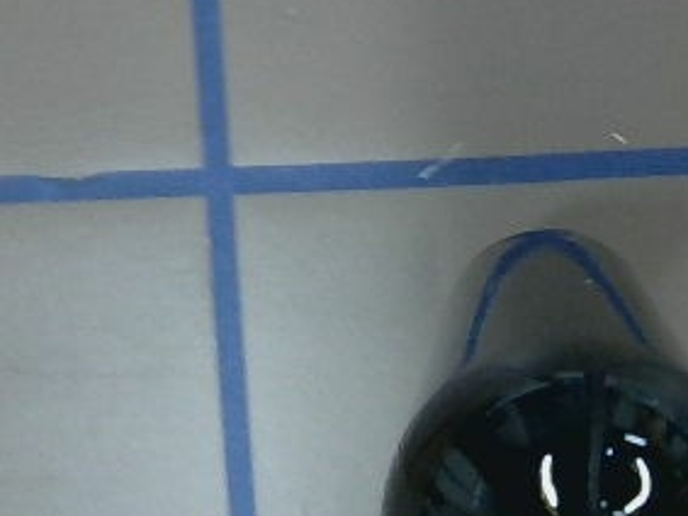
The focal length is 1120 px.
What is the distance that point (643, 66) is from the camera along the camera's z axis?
15.55 inches

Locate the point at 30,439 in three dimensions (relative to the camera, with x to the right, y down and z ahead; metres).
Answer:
(-0.114, 0.067, 0.434)

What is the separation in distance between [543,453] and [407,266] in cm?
22.2

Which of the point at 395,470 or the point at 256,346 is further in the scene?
the point at 256,346

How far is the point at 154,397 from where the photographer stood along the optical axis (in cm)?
42.7

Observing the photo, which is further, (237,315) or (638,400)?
(237,315)

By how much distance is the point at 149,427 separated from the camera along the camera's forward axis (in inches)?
16.85

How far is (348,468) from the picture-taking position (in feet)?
1.375

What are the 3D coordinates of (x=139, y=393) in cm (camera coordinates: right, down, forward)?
(-7.4, 5.0, 42.8)

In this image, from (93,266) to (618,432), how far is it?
0.273 meters

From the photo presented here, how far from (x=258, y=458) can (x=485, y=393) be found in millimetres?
232

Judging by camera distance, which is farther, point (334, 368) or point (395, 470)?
point (334, 368)

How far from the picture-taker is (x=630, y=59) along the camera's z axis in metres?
0.395

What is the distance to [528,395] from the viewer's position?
0.199 m

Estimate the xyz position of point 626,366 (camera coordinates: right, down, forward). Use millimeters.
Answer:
(51, 20, 200)

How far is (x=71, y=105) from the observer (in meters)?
0.423

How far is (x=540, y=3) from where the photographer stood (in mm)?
398

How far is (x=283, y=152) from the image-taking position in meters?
0.414

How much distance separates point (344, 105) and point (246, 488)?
0.476 ft

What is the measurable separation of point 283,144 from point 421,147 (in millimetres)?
50
